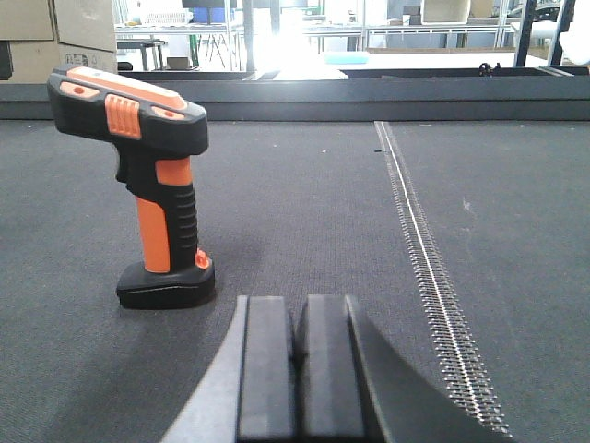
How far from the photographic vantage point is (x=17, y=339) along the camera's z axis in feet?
1.133

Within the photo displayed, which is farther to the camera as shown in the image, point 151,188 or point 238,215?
point 238,215

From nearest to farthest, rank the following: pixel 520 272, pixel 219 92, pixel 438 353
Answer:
pixel 438 353 → pixel 520 272 → pixel 219 92

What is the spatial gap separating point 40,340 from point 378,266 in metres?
0.284

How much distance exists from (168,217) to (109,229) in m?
0.193

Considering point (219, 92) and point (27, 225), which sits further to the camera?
point (219, 92)

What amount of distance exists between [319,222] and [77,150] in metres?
0.501

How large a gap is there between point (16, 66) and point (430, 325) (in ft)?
3.402

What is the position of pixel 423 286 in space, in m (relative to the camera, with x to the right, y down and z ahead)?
(0.112, 0.069, 0.396)

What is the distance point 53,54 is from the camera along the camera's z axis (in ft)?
3.223

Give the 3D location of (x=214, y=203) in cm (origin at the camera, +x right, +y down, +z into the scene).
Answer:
(-10.0, -0.3, 57.6)

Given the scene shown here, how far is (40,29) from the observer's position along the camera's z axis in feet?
3.158

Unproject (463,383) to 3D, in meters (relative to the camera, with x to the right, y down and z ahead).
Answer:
(0.109, 0.114, 0.295)

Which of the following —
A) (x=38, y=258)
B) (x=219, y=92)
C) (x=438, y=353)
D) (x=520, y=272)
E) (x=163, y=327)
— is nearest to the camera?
(x=438, y=353)

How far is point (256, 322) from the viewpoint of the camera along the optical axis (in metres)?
0.100

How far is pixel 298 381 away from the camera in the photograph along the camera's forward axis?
0.279 ft

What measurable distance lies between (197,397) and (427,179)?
23.32 inches

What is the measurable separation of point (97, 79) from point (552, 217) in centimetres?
47.7

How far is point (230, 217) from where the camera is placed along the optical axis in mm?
539

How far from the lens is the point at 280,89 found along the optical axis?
0.938 m

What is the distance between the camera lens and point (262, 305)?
105 millimetres

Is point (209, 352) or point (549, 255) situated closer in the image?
point (209, 352)

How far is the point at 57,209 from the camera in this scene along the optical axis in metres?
0.570
